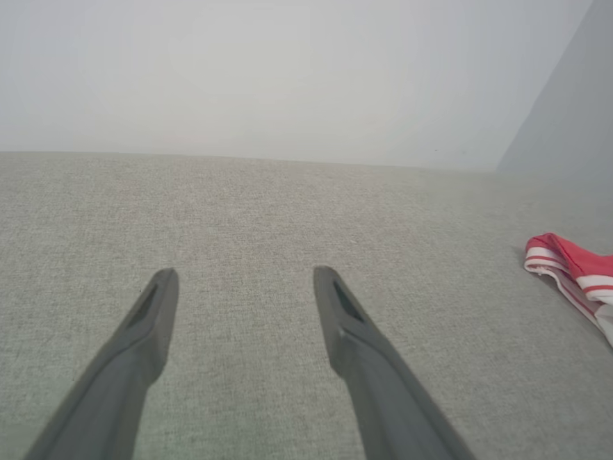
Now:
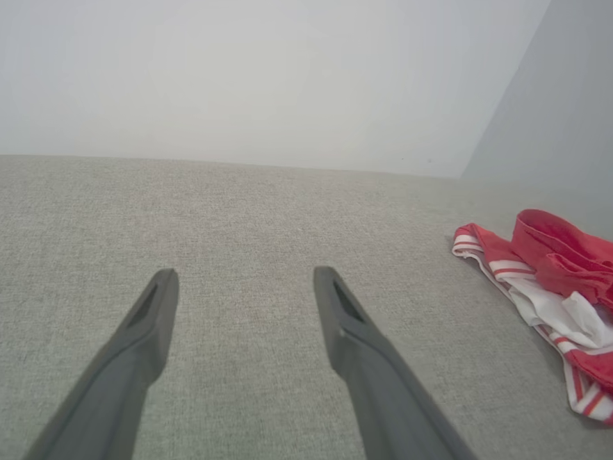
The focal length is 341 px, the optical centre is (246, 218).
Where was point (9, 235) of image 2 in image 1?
[26, 253]
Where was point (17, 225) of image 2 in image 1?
[35, 239]
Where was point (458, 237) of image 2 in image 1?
[531, 250]
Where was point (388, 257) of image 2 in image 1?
[456, 274]
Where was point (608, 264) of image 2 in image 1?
out of view
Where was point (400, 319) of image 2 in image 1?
[484, 354]
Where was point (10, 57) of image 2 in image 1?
[17, 43]
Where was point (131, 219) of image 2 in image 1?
[162, 231]
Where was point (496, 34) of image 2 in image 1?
[541, 16]
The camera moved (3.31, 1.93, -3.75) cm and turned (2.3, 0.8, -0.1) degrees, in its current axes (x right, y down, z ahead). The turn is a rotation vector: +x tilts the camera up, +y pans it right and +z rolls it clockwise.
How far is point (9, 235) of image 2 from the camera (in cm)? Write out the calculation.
Same point in image 1: (26, 253)
Lens distortion: small
Corrected for the turn = (26, 253) rotated by (-2.3, -0.8, 0.1) degrees = (18, 267)
Shift in y = 267 − 235 = 32 px
Pixels from centre = 267 − 218 = 49 px
Depth = (focal length × move down − pixels from centre × move ahead) ÷ shift = (341 × 1.93 − 49 × (-3.75)) ÷ 32 = (658.13 − (-183.75)) ÷ 32 = 841.88 ÷ 32 = 26.3 cm
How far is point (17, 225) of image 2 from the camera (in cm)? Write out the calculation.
Same point in image 1: (35, 239)
Lens distortion: small
Corrected for the turn = (35, 239) rotated by (-2.3, -0.8, 0.1) degrees = (28, 253)
Shift in y = 253 − 225 = 28 px
Pixels from centre = 253 − 218 = 35 px
Depth = (focal length × move down − pixels from centre × move ahead) ÷ shift = (341 × 1.93 − 35 × (-3.75)) ÷ 28 = (658.13 − (-131.25)) ÷ 28 = 789.38 ÷ 28 = 28.2 cm
